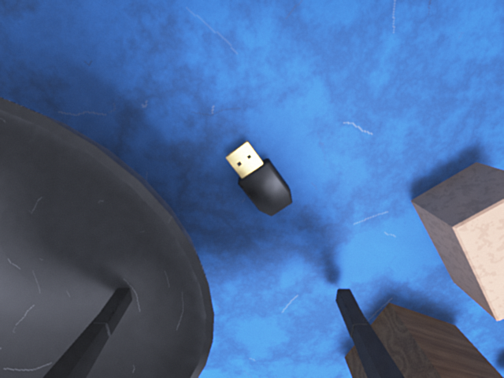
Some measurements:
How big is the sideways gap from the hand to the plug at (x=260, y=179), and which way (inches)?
Right 0.5 in.
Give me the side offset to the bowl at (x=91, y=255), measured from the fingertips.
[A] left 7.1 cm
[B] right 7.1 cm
A
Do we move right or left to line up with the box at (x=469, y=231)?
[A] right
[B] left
A
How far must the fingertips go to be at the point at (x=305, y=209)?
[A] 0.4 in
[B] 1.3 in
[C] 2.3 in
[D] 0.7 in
C
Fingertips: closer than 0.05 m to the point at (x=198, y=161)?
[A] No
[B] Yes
A
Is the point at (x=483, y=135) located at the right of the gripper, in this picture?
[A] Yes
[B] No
A
